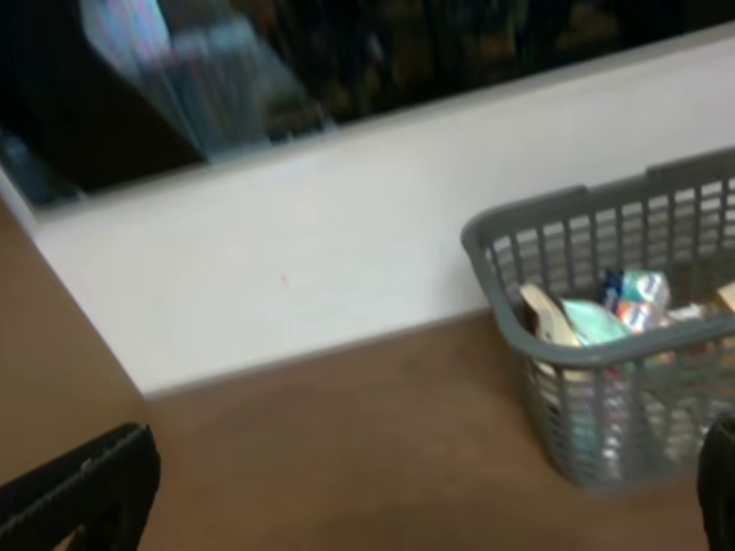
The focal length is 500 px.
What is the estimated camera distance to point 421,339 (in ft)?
2.981

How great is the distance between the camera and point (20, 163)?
0.790 meters

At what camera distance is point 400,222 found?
83.6 cm

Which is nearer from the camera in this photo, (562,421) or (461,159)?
(562,421)

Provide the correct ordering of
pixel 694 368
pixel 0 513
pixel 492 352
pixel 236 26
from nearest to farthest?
pixel 0 513 < pixel 694 368 < pixel 236 26 < pixel 492 352

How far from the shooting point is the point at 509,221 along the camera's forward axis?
0.648 m

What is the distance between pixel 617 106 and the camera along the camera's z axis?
2.488 feet

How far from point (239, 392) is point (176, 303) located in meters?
0.196

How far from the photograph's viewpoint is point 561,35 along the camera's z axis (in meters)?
0.734

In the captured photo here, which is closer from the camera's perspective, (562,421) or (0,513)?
(0,513)

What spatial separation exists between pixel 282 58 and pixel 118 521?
29.25 inches

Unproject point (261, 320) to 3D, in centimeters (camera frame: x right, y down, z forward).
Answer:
(-19.3, 8.3, 92.0)

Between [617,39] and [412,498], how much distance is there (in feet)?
2.415

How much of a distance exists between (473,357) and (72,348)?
67.3 cm

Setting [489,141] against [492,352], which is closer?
[489,141]

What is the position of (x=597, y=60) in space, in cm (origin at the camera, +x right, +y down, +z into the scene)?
(35.7, -33.3, 74.9)

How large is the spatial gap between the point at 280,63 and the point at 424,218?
0.325m

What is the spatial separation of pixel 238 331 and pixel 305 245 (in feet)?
0.718

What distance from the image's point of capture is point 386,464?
70.5 cm

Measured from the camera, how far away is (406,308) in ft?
3.038

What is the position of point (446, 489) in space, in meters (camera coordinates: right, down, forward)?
(0.104, 0.281, 0.647)

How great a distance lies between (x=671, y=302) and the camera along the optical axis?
714 millimetres

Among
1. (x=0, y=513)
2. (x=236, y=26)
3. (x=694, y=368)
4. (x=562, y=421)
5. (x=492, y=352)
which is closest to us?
(x=0, y=513)
